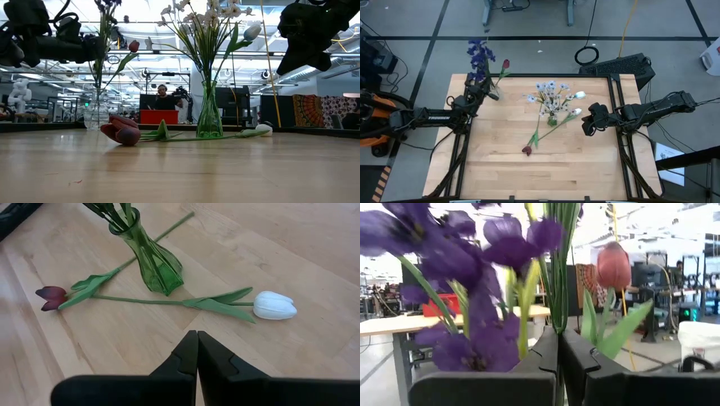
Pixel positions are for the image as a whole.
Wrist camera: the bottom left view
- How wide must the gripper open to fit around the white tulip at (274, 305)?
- Approximately 32 millimeters
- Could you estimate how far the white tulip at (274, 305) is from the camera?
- Approximately 211 millimeters
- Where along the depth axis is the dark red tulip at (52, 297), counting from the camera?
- Approximately 322 millimeters
